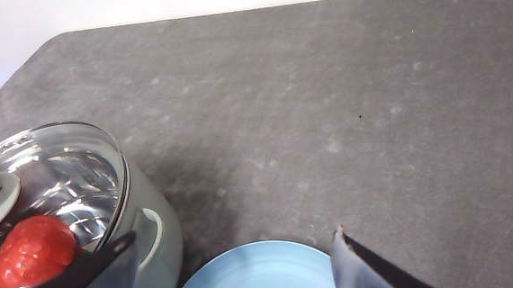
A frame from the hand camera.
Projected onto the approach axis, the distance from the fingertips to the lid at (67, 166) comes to 306 millimeters.
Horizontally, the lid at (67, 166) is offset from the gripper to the left.
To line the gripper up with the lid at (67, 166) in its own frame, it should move 186 millimeters left and 95 millimeters down.
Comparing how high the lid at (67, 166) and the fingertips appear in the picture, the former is higher.
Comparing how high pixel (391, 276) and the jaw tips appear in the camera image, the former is lower.
